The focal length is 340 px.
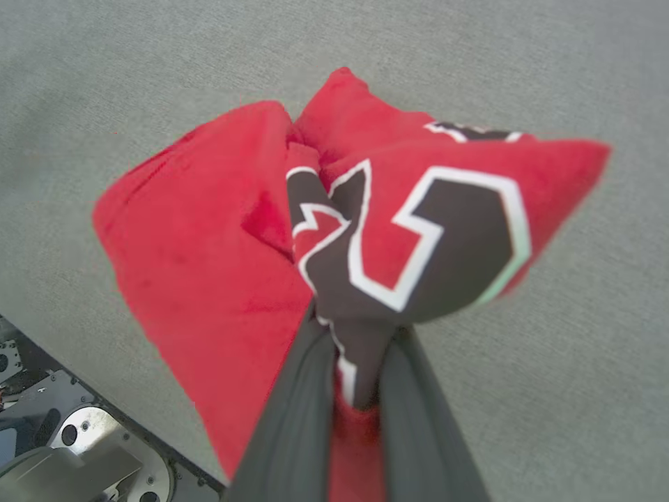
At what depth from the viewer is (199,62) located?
0.876ft

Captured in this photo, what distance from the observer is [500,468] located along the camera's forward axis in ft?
0.655

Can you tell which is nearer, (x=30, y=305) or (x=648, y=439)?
(x=648, y=439)

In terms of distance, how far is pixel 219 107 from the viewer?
25.6cm

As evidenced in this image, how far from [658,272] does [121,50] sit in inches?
17.00

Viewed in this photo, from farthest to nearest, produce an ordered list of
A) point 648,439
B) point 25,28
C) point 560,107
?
point 25,28 → point 560,107 → point 648,439

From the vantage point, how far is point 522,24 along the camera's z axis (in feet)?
0.811

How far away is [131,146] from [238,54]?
0.357 feet

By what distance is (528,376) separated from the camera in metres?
0.202

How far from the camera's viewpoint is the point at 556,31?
0.798 ft

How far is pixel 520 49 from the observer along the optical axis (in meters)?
0.241

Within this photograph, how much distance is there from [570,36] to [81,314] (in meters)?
0.422

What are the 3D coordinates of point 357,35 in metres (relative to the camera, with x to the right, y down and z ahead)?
(0.018, -0.165, 0.256)

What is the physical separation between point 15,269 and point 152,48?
8.15 inches

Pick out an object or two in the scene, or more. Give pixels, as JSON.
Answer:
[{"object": "fabric", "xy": [212, 237]}]

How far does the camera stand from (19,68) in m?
0.297

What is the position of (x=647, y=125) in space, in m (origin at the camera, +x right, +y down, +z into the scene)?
(0.219, -0.088, 0.220)

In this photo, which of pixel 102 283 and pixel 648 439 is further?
pixel 102 283
